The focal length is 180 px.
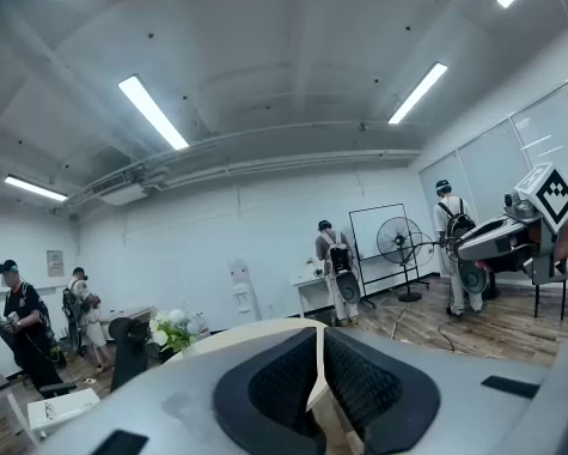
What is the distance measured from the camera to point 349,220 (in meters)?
3.311

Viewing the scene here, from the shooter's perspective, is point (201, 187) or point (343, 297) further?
point (201, 187)

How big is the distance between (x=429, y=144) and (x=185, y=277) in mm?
5267

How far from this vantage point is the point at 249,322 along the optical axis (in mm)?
2769

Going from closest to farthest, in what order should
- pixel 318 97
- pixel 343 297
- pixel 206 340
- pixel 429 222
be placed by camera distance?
pixel 206 340 → pixel 343 297 → pixel 318 97 → pixel 429 222

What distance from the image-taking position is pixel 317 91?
8.495ft

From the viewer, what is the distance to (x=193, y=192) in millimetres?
3344

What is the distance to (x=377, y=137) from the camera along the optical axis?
3.425 m

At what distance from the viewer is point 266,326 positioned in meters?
1.156

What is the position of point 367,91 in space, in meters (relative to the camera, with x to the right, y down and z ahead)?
(1.356, -2.415, 2.547)

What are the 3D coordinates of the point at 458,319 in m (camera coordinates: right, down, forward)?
(1.916, 1.019, 1.298)

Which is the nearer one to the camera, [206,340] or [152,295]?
[206,340]

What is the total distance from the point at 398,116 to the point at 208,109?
9.352 ft

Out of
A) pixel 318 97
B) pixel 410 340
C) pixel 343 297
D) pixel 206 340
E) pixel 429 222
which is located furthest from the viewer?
pixel 429 222

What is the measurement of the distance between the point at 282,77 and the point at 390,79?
176.2 cm

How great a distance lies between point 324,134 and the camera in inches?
135.56

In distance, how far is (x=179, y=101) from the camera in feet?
7.326

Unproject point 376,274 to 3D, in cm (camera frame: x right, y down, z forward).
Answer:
(172.9, 89.5, 305.6)

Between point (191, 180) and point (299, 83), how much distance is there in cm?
229.1

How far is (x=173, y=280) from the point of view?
3048 mm

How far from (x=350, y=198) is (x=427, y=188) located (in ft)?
5.675

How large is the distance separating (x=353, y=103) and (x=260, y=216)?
2710 millimetres

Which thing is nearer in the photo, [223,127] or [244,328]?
[244,328]
